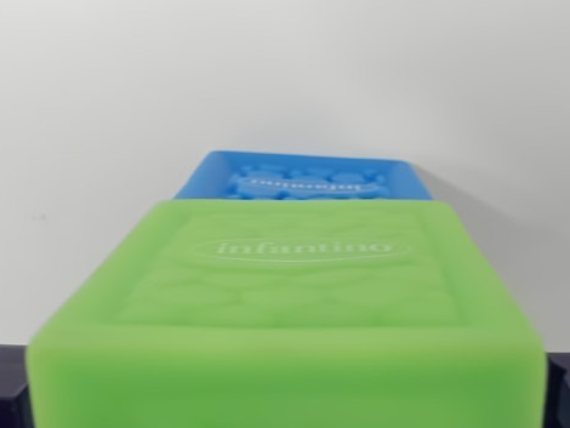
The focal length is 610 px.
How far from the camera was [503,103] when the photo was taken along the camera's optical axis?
0.514 feet

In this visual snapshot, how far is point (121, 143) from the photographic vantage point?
163 mm

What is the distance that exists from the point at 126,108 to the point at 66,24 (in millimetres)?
24

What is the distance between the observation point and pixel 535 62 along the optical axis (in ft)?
0.503

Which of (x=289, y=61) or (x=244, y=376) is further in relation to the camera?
(x=289, y=61)

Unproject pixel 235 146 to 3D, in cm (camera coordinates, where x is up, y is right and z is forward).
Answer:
(1.8, -1.3, 16.2)

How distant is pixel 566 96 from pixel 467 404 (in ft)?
0.379

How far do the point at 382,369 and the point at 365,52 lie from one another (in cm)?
10.7

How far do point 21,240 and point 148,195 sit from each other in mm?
37

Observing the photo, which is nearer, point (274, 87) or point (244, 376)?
point (244, 376)

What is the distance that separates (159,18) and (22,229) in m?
0.068

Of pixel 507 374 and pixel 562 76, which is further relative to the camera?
pixel 562 76

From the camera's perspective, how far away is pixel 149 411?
0.067 metres

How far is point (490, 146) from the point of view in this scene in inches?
6.29

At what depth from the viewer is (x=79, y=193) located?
16.8 cm

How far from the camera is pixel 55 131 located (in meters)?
0.163

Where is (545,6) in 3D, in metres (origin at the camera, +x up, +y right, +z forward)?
(0.051, 0.064, 0.150)

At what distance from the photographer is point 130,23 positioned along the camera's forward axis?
15.5 cm

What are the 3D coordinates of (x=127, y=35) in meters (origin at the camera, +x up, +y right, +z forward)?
(0.045, -0.039, 0.156)

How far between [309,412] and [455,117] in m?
0.111

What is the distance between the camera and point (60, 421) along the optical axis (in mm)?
67
